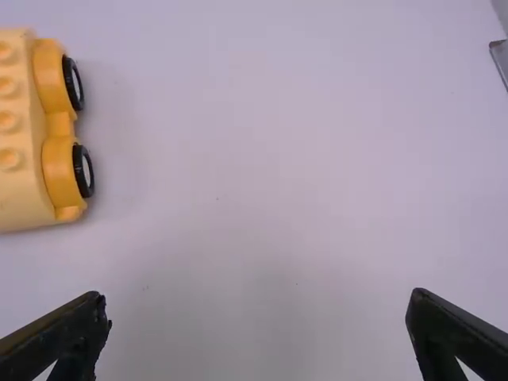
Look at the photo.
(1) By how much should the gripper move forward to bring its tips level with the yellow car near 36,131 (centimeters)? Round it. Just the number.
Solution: 6
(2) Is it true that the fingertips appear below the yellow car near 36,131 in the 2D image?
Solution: yes
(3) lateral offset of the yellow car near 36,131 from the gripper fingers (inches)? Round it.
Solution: left 4
